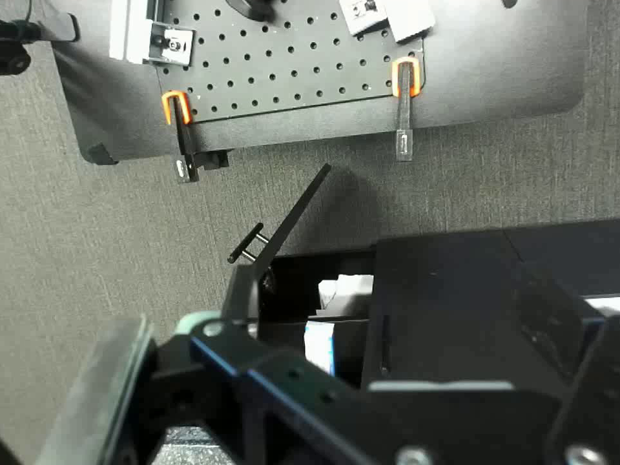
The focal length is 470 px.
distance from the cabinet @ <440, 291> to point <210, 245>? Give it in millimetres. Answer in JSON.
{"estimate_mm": 792}
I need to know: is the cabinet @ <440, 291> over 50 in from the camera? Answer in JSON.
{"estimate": false}
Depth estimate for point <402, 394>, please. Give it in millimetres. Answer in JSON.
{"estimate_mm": 88}
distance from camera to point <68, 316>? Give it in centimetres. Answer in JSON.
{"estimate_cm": 169.0}
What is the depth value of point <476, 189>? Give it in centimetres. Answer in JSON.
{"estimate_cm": 129.2}
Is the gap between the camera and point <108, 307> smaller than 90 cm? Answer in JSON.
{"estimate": false}
